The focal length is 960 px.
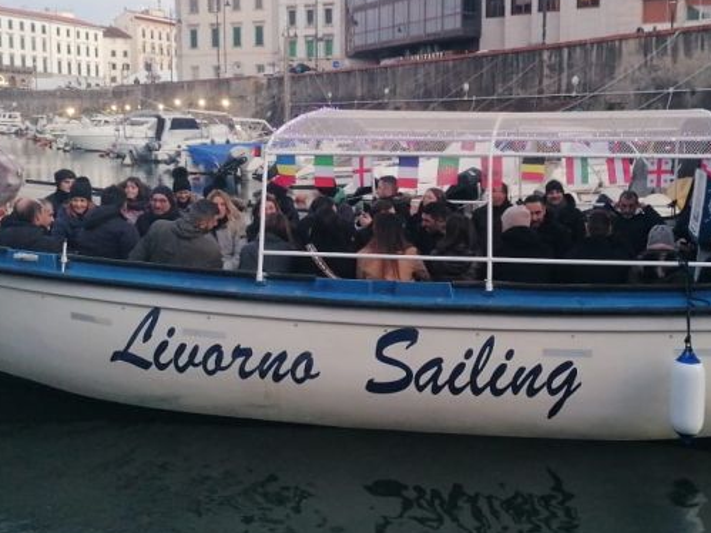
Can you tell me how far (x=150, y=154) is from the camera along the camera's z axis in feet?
139

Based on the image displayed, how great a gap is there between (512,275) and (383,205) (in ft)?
4.19

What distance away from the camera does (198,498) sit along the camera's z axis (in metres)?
7.15

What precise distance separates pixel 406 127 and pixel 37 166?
38591mm

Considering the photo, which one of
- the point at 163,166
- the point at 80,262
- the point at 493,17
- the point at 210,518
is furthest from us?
the point at 493,17

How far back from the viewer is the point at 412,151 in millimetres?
7783

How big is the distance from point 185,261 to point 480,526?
3269mm

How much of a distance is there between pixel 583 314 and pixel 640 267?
1.30 metres

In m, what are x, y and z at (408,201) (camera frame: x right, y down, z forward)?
(0.53, -0.65, 9.61)

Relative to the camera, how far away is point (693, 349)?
7017mm

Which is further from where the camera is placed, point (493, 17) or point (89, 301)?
point (493, 17)

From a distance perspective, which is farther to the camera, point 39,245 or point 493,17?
point 493,17

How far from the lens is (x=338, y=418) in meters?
7.88

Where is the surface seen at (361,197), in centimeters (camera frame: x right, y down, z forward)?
(8, -89, 1229)

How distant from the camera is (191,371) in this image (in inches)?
312

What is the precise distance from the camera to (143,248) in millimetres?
8302

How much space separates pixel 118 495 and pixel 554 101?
28344mm

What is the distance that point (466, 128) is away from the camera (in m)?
7.68

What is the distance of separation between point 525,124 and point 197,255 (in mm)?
2944

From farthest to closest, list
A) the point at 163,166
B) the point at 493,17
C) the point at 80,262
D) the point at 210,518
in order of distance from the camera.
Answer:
the point at 493,17 > the point at 163,166 > the point at 80,262 > the point at 210,518

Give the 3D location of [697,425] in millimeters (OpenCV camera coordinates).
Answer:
(2455, 1140, 6777)

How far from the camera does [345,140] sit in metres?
7.63

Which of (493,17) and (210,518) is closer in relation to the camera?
(210,518)
